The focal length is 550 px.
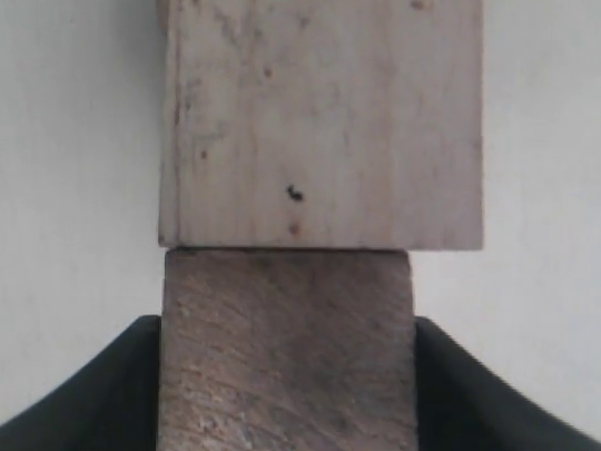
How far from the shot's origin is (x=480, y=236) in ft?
0.330

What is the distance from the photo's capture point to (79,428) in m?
0.075

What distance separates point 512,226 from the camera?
16.7 cm

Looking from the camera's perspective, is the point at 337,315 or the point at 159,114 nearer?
the point at 337,315

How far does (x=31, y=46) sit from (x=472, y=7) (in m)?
0.116

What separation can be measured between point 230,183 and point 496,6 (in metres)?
0.124

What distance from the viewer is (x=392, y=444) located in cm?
10.0

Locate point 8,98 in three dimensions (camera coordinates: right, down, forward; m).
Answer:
(-0.079, -0.034, 0.146)

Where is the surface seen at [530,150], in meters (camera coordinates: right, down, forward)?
(0.070, -0.023, 0.170)

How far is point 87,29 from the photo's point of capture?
150mm

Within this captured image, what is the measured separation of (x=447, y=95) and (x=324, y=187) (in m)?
0.028

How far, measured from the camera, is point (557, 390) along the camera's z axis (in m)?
0.167

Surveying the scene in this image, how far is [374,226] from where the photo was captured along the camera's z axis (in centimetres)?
9.5

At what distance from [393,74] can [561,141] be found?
9.9 cm

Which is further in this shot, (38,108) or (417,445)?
(38,108)

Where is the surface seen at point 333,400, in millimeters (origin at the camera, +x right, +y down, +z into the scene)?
(6, 31, 98)

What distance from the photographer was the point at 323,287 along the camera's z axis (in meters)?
0.100

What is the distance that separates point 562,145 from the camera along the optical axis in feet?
0.563

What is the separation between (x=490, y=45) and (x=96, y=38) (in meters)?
0.117

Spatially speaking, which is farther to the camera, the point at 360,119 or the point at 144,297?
the point at 144,297

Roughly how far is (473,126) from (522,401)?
0.046m
